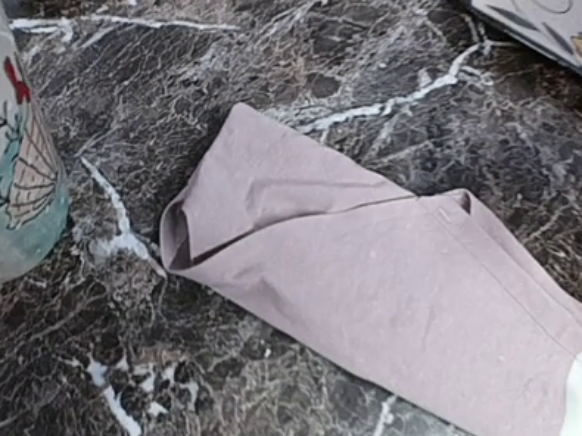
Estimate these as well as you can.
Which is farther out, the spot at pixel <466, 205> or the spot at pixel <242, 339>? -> The spot at pixel <466, 205>
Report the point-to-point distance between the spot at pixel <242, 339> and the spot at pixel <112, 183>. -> Approximately 92mm
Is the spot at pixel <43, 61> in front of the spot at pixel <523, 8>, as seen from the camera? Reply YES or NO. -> YES
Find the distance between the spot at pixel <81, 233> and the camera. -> Approximately 212mm
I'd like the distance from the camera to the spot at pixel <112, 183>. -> Approximately 221mm
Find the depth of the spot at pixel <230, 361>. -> Approximately 206mm
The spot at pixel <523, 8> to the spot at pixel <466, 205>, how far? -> Approximately 157mm
